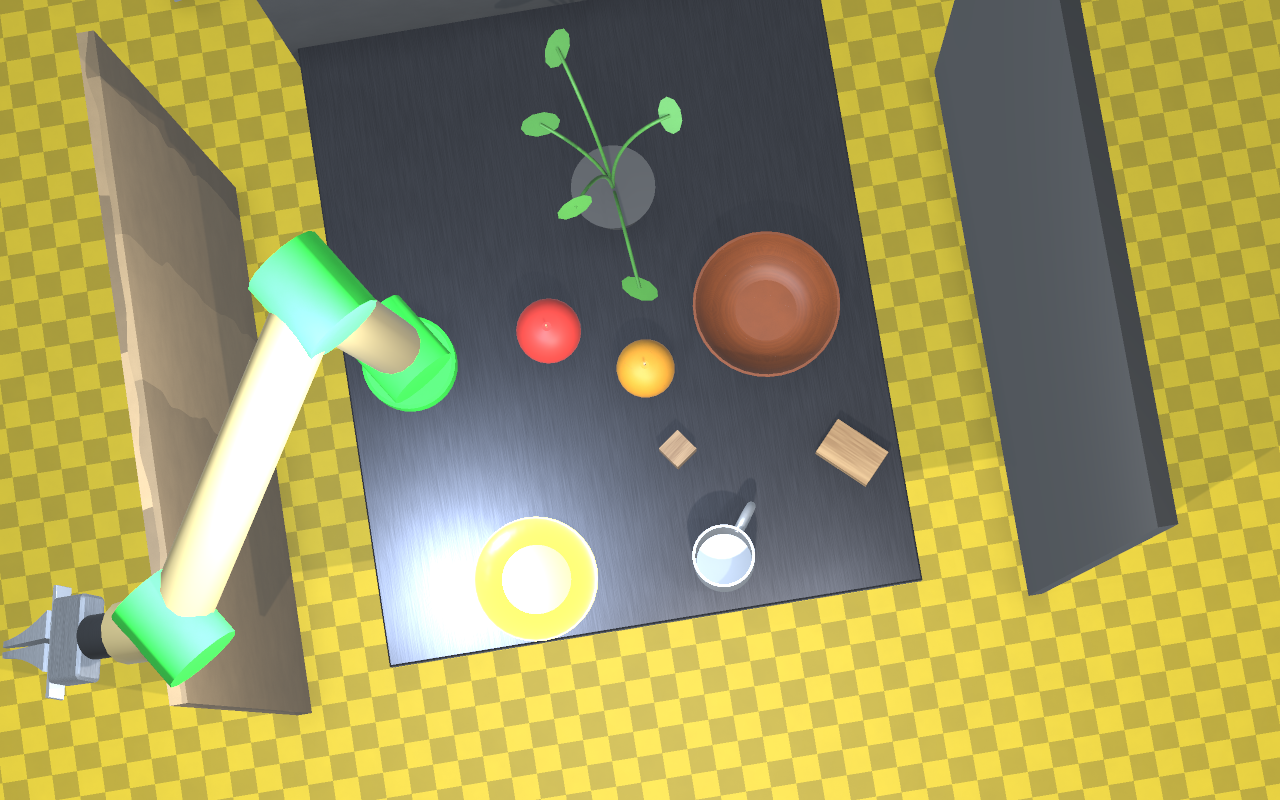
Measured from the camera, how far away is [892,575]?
316.1 centimetres

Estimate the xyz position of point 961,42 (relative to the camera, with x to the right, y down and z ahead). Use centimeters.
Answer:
(41.8, -46.5, 361.1)

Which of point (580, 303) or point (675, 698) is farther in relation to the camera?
point (675, 698)

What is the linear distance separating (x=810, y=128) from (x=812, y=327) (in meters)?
0.237

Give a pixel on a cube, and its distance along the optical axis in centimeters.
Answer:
(677, 449), 315.7 centimeters

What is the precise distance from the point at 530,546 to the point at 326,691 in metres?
0.837

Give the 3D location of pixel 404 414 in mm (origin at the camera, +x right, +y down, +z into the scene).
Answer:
(-272, 17, 3204)

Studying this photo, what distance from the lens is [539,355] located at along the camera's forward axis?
3.154m

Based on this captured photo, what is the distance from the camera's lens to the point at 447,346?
3177 millimetres

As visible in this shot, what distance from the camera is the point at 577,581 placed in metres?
3.165

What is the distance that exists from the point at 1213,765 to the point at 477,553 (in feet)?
4.055

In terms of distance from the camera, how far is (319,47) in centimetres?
326.2

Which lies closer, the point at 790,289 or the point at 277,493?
the point at 790,289

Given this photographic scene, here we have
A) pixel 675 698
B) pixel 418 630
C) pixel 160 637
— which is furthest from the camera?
pixel 675 698

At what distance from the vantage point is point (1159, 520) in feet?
8.803

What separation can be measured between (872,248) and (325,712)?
101.6 centimetres

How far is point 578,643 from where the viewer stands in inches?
153.81

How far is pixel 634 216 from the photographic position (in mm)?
3136

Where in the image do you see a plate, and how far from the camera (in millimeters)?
(535,578), 3171 millimeters
